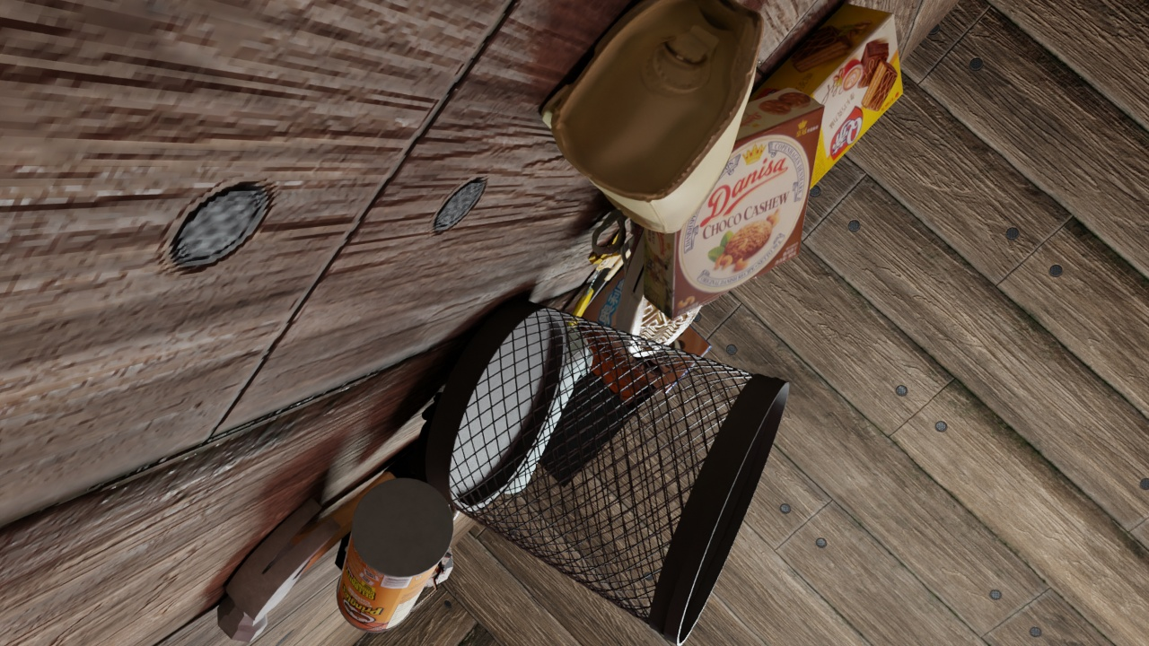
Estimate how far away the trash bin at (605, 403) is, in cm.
108.5
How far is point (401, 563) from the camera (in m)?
0.657
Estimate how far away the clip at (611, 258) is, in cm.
83.0
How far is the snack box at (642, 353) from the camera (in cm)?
105.3
